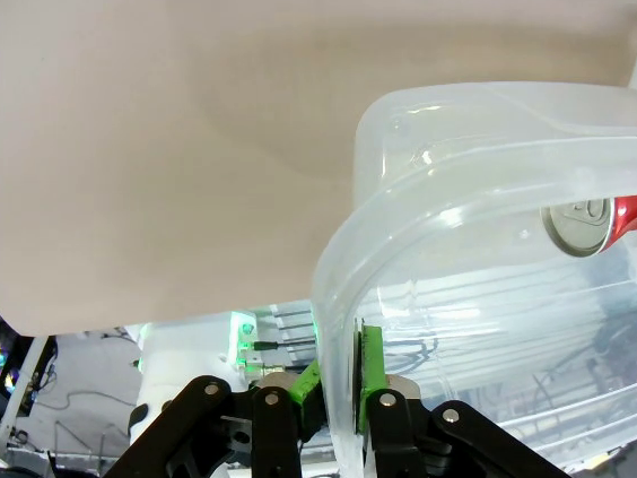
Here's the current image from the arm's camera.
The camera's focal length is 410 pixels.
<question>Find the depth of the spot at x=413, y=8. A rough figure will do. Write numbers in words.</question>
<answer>Twenty-two centimetres</answer>
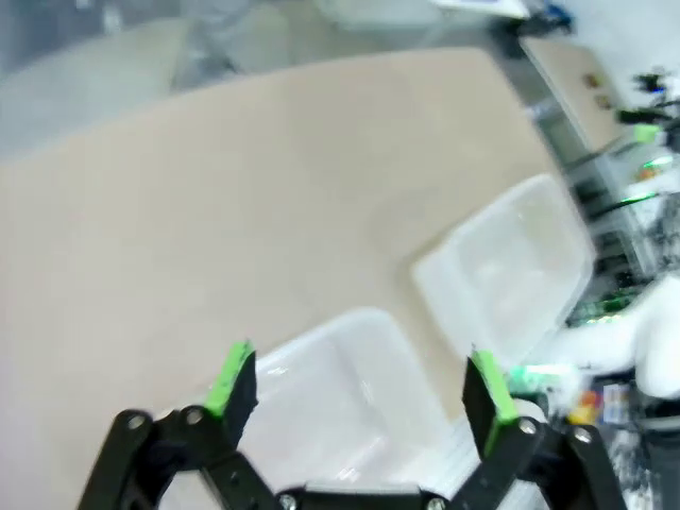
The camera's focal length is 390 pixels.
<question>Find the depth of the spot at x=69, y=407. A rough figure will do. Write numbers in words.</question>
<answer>Thirty-two centimetres</answer>
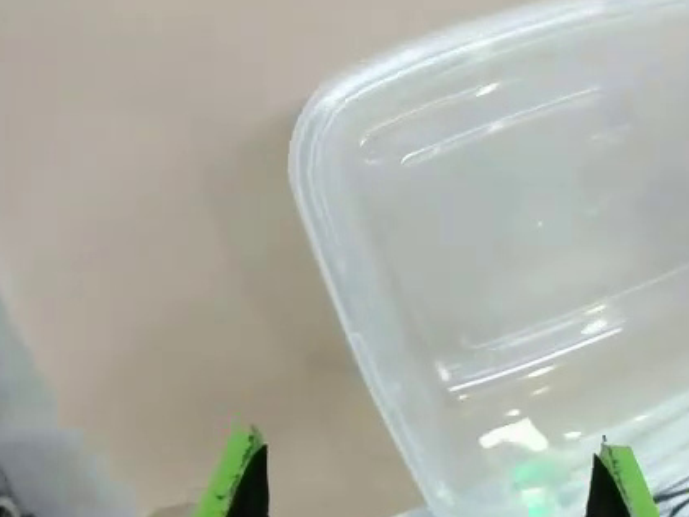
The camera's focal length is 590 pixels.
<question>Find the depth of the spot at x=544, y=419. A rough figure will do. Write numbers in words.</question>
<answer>Thirty-four centimetres</answer>
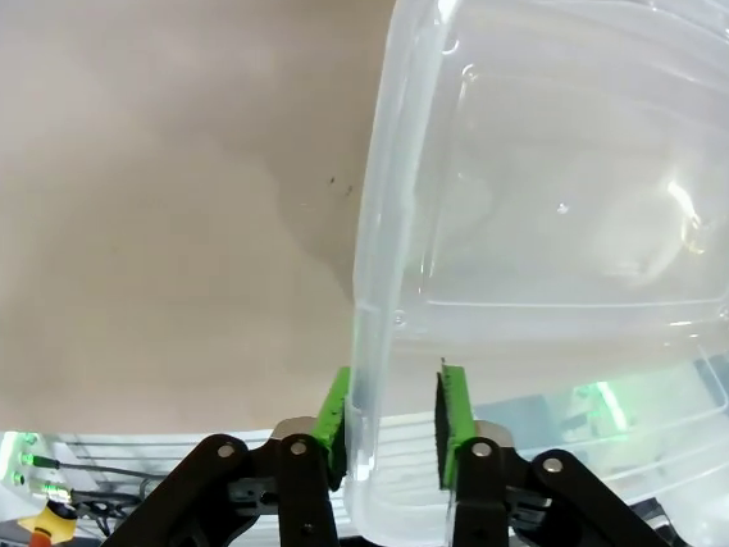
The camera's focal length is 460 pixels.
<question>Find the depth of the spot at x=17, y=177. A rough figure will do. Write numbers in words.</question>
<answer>Sixteen centimetres</answer>
